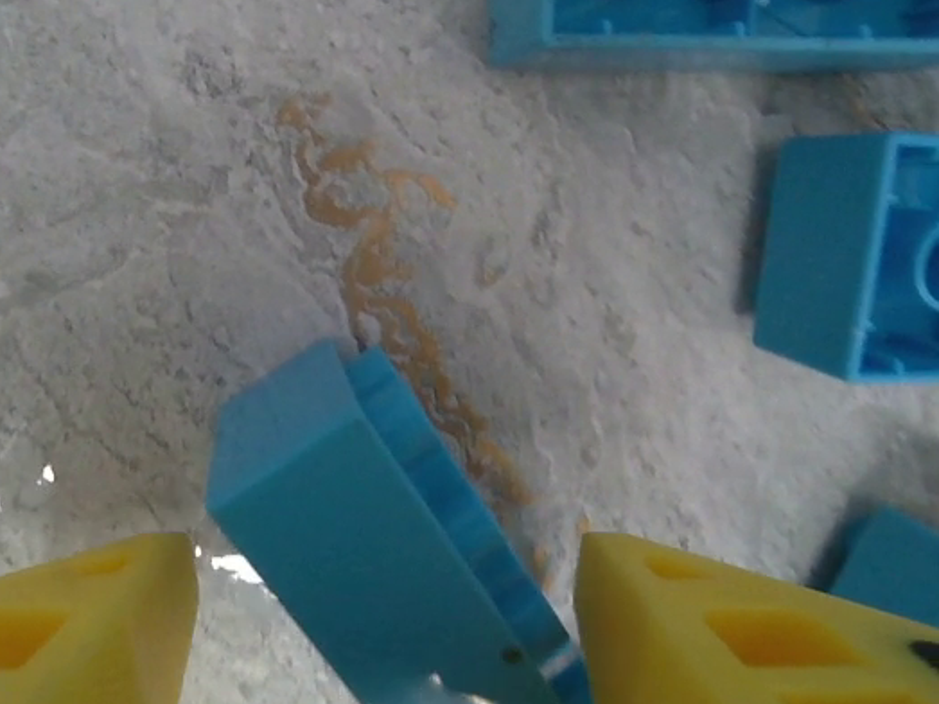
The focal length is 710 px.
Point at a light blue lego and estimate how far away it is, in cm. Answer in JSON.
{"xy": [338, 491], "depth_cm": 7.3}
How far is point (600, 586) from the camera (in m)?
0.080
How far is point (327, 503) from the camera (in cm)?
7.3
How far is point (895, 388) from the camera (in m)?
0.119
